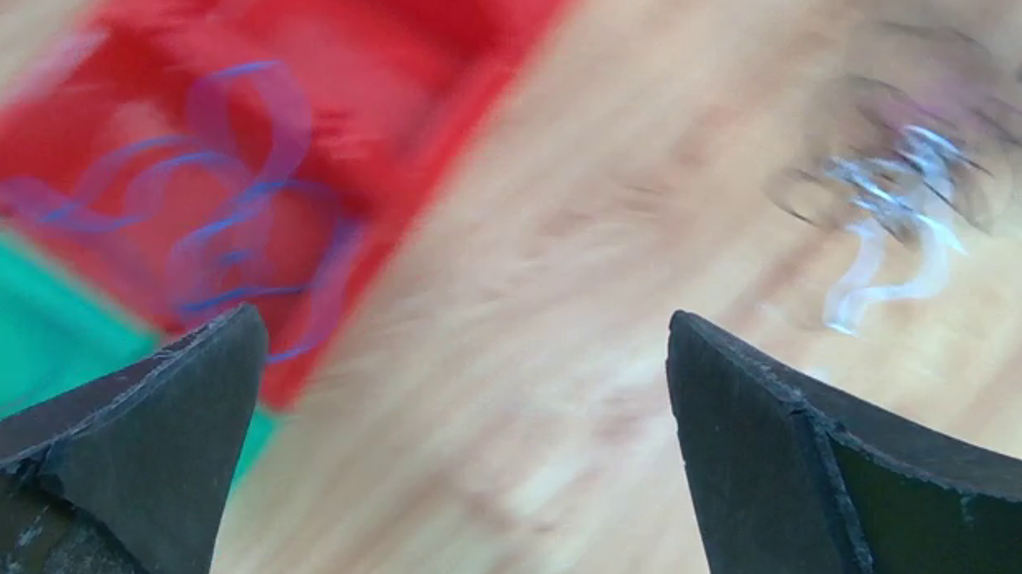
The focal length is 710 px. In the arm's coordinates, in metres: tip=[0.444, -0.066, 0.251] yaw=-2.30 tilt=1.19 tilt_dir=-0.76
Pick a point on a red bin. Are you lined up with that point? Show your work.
Red bin: at (111, 87)
Spot straight below the gripper: (416, 408)
Offset right in the image: about -0.159 m
Offset up in the image: about 0.148 m
Image right, in the arm's axes = (cos(yaw), sin(yaw)) = (cos(-2.30), sin(-2.30)) = (-0.666, -0.746)
Image up, in the arm's axes = (-sin(yaw), cos(yaw)) = (0.746, -0.666)
Move = offset right * image right + offset up * image up = -0.159 * (-0.666, -0.746) + 0.148 * (0.746, -0.666) = (0.216, 0.020) m
Target = tip + move = (0.444, -0.066) + (0.216, 0.020) = (0.660, -0.046) m
Length of the move = sqrt(0.216^2 + 0.020^2) = 0.217 m
Lined up (within 0.02 m)? 0.217 >= 0.02, so no
